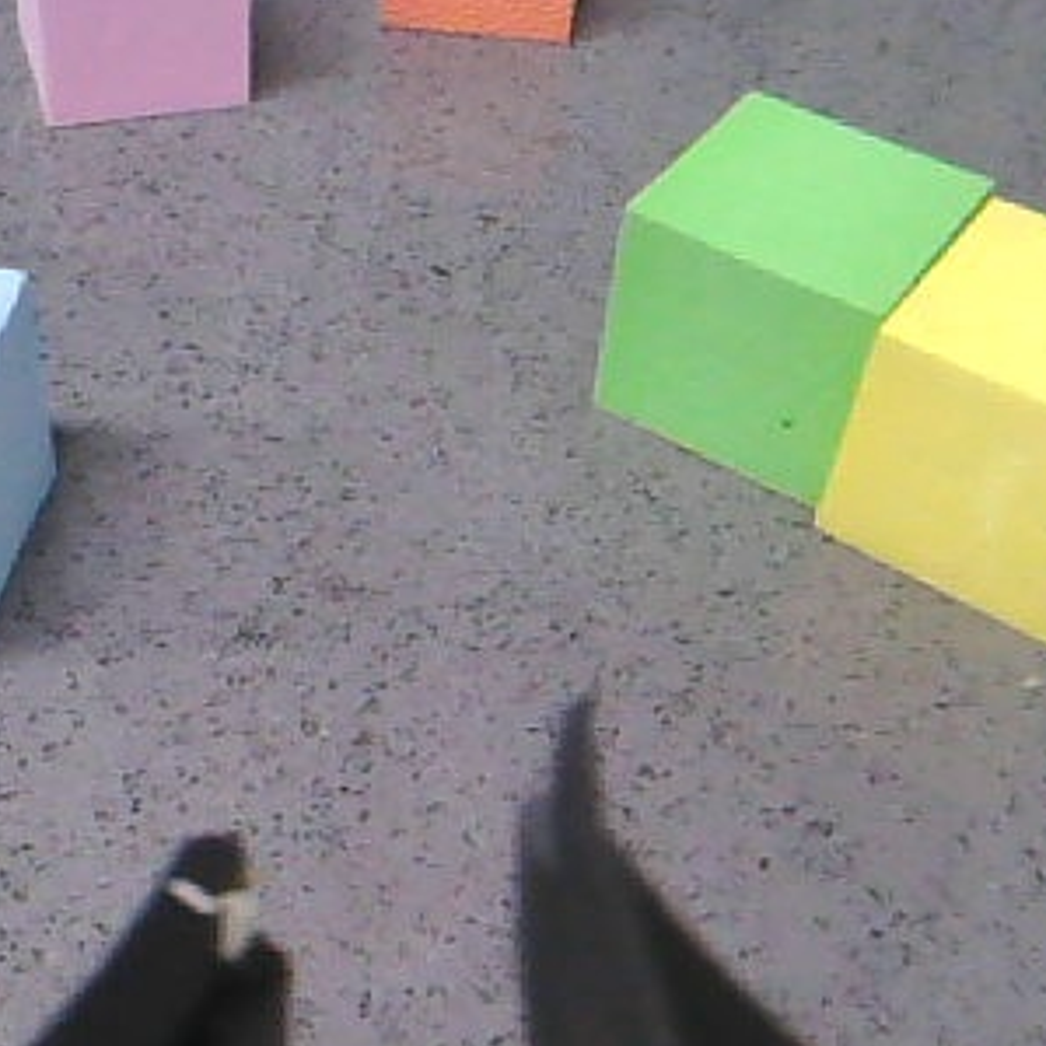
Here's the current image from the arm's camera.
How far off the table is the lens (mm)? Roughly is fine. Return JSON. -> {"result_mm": 282}
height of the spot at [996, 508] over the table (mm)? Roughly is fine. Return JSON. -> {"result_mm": 29}
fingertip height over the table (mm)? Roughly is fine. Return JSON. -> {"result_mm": 178}
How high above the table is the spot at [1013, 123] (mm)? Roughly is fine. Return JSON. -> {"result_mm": 0}
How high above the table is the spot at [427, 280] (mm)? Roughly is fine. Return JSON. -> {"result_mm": 0}
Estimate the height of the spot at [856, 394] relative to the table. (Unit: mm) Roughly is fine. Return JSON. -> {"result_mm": 38}
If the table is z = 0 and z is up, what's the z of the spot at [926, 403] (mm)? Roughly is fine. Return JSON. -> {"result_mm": 47}
